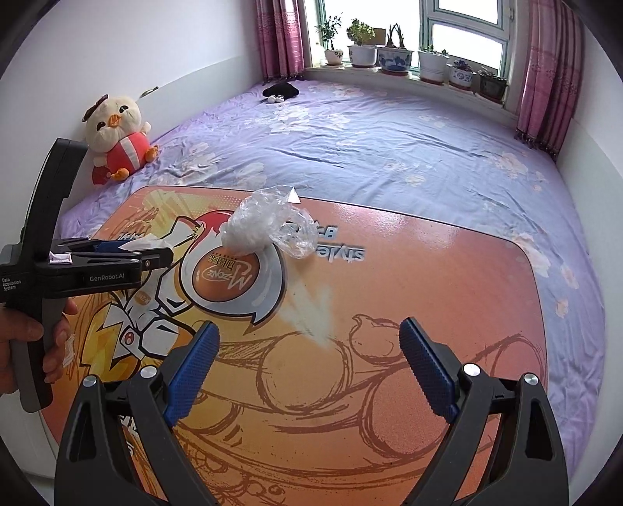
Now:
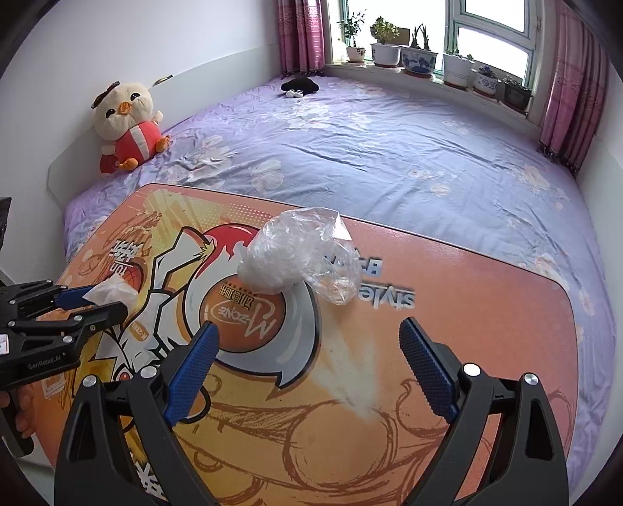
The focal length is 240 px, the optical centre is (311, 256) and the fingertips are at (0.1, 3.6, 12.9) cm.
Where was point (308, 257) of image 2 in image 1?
[271, 219]
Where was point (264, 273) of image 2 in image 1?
[240, 236]
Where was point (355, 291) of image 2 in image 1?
[313, 249]
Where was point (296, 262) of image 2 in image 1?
[263, 224]
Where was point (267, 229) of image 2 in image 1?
[242, 204]
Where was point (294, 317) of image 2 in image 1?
[266, 271]
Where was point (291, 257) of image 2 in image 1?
[259, 221]
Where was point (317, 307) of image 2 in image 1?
[283, 262]
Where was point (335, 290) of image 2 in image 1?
[296, 249]
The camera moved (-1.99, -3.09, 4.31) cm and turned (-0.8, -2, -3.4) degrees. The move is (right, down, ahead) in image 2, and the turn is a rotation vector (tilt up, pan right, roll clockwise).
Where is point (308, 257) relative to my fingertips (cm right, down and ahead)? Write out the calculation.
Same point in image 1: (271, 219)
Lens distortion: small
Corrected for the turn = (271, 219) rotated by (0.8, 2, 3.4) degrees = (282, 214)
Disparity in y = 214 - 257 = -43 px
Pixels from centre = 214 - 256 = -42 px
Depth = (focal length · move down - pixels from centre · move ahead) / disparity = (240 · (-3.09) - (-42) · 4.31) / (-43) = (-741.6 - (-181.02)) / (-43) = -560.58 / (-43) = 13.0 cm
Right of the camera = (x - centre x) · depth / focal length = (308 - 311) · 13.0 / 240 = -0.2 cm
Down from the camera = (y - centre y) · depth / focal length = (257 - 256) · 13.0 / 240 = 0.1 cm
Offset = (right, down, depth) - fingertips = (-0.2, 0.1, 13.0) - (0.1, 3.6, 12.9) = (-0.3, -3.5, 0.1) cm
Would closing now pinch that exact spot? no
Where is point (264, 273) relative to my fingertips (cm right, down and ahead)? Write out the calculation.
Same point in image 1: (240, 236)
Lens distortion: small
Corrected for the turn = (240, 236) rotated by (0.8, 2, 3.4) degrees = (250, 229)
Disparity in y = 229 - 273 = -44 px
Pixels from centre = 229 - 256 = -27 px
Depth = (focal length · move down - pixels from centre · move ahead) / disparity = (240 · (-3.09) - (-27) · 4.31) / (-44) = (-741.6 - (-116.37)) / (-44) = -625.23 / (-44) = 14.2 cm
Right of the camera = (x - centre x) · depth / focal length = (264 - 311) · 14.2 / 240 = -2.8 cm
Down from the camera = (y - centre y) · depth / focal length = (273 - 256) · 14.2 / 240 = 1.0 cm
Offset = (right, down, depth) - fingertips = (-2.8, 1.0, 14.2) - (0.1, 3.6, 12.9) = (-2.9, -2.6, 1.3) cm
Would closing now pinch that exact spot? no
